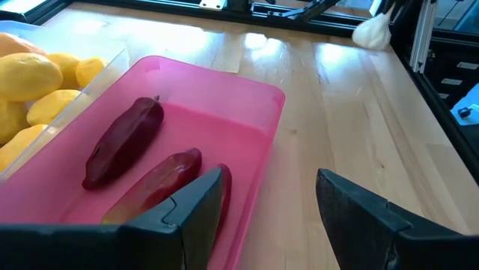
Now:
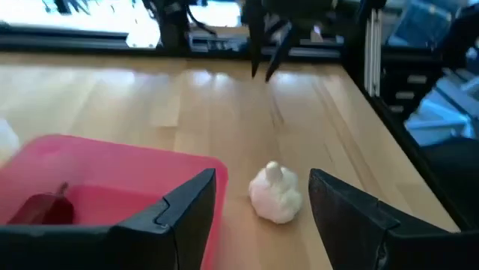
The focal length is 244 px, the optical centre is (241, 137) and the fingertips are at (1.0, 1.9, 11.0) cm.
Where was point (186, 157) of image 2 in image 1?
[251, 84]
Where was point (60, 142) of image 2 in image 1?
[161, 63]
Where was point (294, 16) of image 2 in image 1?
out of view
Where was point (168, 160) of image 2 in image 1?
[236, 85]
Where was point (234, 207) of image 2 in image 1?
[283, 135]
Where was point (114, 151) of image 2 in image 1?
[199, 74]
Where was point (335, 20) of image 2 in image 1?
out of view
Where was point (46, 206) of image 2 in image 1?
[150, 105]
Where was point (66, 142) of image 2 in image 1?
[164, 63]
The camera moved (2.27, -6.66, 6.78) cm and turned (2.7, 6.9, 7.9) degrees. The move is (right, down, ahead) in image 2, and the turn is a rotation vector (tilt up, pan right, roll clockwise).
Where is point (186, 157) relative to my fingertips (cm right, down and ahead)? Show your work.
Match in image 1: (251, 84)
Lens distortion: small
Without the rotation = (251, 84) rotated by (-2.7, -6.9, -7.9) degrees = (215, 97)
Shift in y = 97 - 157 = -60 px
Pixels from centre = 97 - 137 = -40 px
Depth = (focal length · move down - pixels from centre · move ahead) / shift = (244 · (-6.66) - (-40) · 6.78) / (-60) = (-1625.04 - (-271.2)) / (-60) = -1353.84 / (-60) = 22.6 cm
Right of the camera = (x - centre x) · depth / focal length = (186 - 241) · 22.6 / 244 = -5.1 cm
Down from the camera = (y - centre y) · depth / focal length = (157 - 137) · 22.6 / 244 = 1.9 cm
From the fingertips = (right, down, depth) - fingertips = (-5.1, 1.9, 22.6) - (1.0, 1.9, 11.0) = (-6.1, 0.0, 11.6) cm
Is that point where the fingertips would close? no
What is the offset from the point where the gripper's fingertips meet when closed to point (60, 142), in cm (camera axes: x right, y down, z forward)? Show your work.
Match in image 1: (161, 63)
Lens distortion: small
Without the rotation = (161, 63) rotated by (-2.7, -6.9, -7.9) degrees = (119, 86)
Shift in x = 119 - 60 = 59 px
Pixels from centre = 119 - 241 = -122 px
Depth = (focal length · move right - pixels from centre · move ahead) / shift = (244 · 2.27 - (-122) · 6.78) / 59 = (553.88 - (-827.16)) / 59 = 1381.04 / 59 = 23.4 cm
Right of the camera ≈ -17.6 cm
Down from the camera ≈ 0.5 cm
From the fingertips = (right, down, depth) - fingertips = (-17.6, 0.5, 23.4) - (1.0, 1.9, 11.0) = (-18.6, -1.4, 12.4) cm
Is that point where the fingertips would close? no
